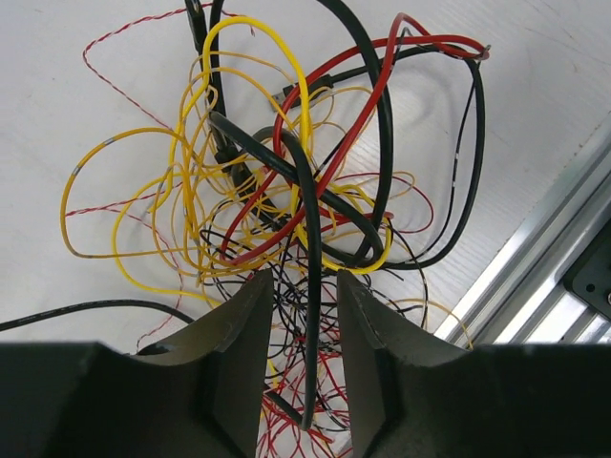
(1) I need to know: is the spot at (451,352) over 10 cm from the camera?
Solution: Nope.
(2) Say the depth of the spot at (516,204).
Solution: 27.2 cm.
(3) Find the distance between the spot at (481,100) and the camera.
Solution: 25.7 cm.
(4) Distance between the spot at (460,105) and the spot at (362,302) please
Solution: 22.4 cm.
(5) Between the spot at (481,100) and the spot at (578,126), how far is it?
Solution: 7.8 cm.
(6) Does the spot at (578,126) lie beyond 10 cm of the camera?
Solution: Yep.
